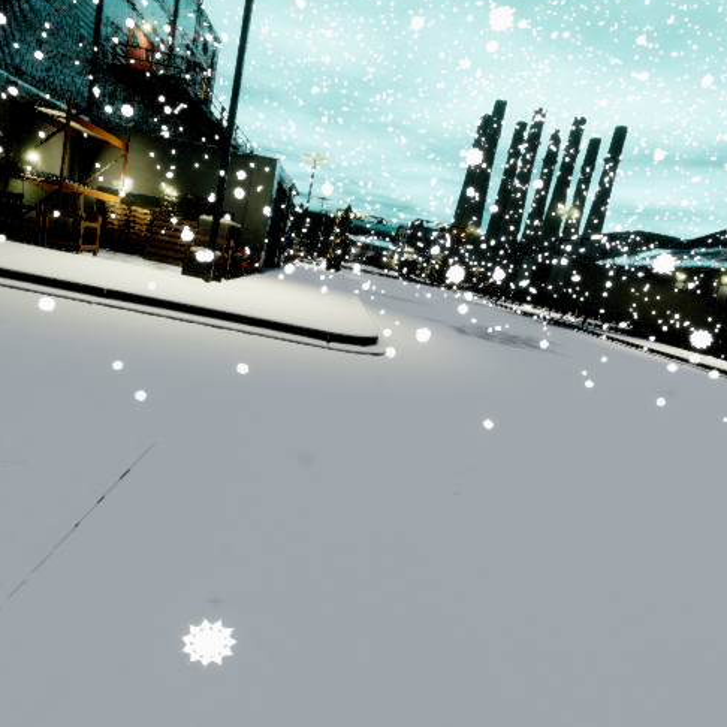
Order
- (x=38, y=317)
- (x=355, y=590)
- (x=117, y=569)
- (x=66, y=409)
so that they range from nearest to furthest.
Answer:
(x=117, y=569) < (x=355, y=590) < (x=66, y=409) < (x=38, y=317)

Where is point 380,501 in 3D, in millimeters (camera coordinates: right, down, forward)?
(111, 1000, 3566)

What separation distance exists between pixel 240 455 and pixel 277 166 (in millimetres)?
18999

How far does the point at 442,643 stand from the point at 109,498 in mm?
2024

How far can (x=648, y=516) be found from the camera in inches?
175

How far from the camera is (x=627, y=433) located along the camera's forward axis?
7.37m

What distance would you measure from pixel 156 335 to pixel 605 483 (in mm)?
6075

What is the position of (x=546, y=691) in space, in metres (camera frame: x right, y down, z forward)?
(0.79, 1.43, 2.23)

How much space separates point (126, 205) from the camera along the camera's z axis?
1899 cm

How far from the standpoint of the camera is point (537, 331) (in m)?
24.5

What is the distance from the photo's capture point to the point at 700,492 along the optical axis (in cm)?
541

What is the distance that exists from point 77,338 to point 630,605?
20.6 ft

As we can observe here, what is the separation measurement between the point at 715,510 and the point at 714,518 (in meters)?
0.26

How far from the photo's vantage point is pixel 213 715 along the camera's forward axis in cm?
174

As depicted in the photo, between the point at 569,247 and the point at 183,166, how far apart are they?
15.7 m

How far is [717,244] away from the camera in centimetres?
4052

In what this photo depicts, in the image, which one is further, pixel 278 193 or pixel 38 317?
pixel 278 193

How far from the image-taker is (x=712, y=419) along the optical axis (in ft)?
33.0

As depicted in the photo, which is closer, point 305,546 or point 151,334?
point 305,546

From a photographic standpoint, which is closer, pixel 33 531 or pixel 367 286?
pixel 33 531

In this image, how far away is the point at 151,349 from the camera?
620 cm

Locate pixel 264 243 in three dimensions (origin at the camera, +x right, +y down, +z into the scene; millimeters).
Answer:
(-4453, -5360, 20656)

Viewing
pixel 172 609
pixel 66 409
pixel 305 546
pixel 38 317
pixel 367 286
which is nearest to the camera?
pixel 172 609
